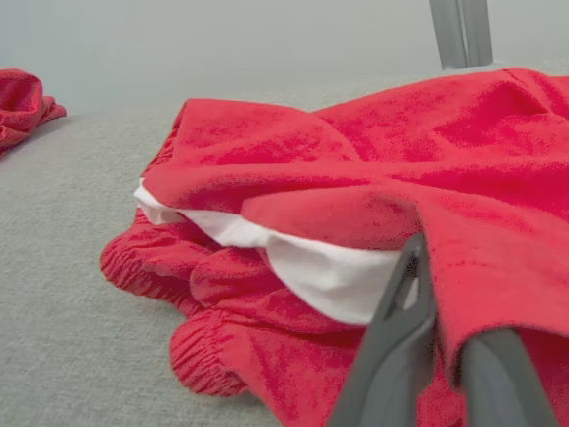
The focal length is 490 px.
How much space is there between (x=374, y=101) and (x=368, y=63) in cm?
51.9

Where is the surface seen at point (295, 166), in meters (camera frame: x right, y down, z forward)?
(0.005, -0.018, 0.192)

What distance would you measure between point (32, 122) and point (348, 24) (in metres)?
0.394

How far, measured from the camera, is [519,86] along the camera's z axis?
0.183 meters

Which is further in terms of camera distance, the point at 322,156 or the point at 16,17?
the point at 16,17

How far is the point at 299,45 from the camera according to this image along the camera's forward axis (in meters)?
0.739

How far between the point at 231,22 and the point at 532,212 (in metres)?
0.692

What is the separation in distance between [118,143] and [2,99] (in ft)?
0.519

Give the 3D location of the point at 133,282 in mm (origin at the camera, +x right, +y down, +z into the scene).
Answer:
(-59, 28, 222)

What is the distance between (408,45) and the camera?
2.183ft

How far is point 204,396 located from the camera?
0.202 metres

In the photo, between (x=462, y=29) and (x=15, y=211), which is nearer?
(x=15, y=211)

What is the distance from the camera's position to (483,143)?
0.186 m

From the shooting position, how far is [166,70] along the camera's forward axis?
0.872 m

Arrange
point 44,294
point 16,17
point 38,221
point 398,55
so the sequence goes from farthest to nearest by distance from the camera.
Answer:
point 16,17 → point 398,55 → point 38,221 → point 44,294

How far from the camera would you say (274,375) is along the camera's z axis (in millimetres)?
169

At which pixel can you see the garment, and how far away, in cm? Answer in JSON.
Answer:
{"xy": [484, 159], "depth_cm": 16.5}

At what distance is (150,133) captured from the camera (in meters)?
0.435
